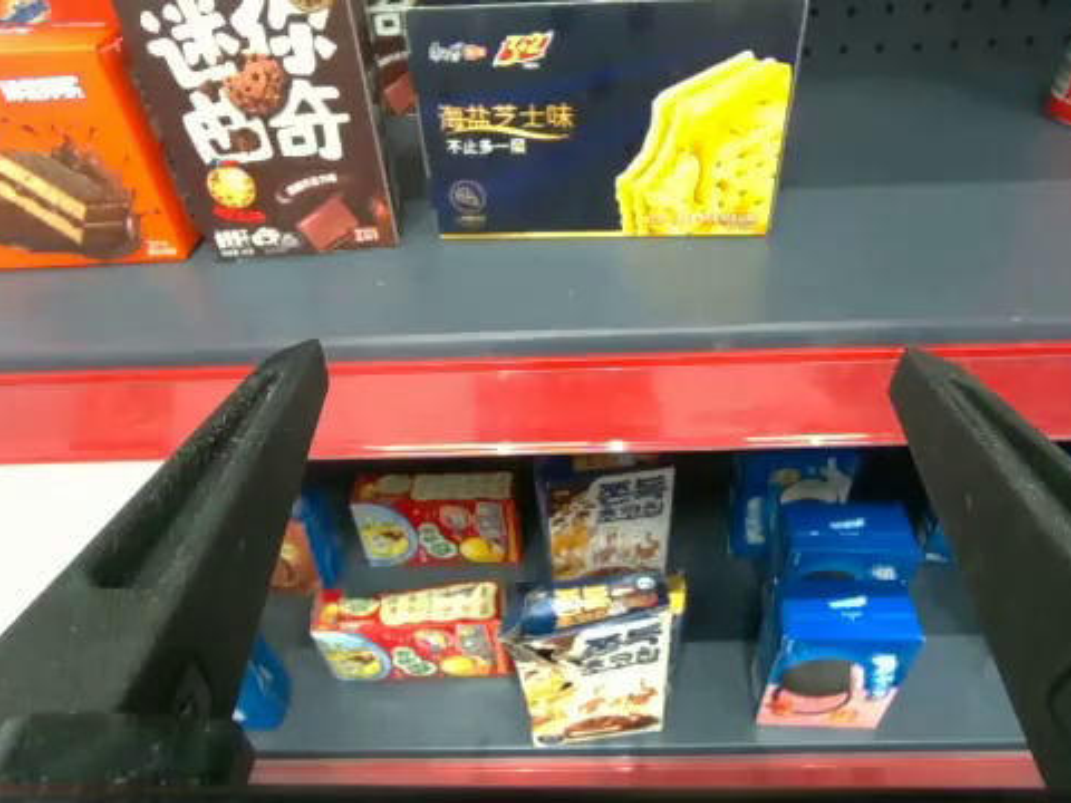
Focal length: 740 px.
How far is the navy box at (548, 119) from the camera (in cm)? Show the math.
True size ≈ 16.0 cm
Opposite edges: (420, 119), (786, 119)
Size in the image = 786 - 420 = 366 px
Depth = focal length · true size / size in the image = 740 · 16.0 / 366 = 32.3 cm
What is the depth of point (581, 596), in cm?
52.7
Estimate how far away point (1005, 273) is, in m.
0.329
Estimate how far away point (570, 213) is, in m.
0.350
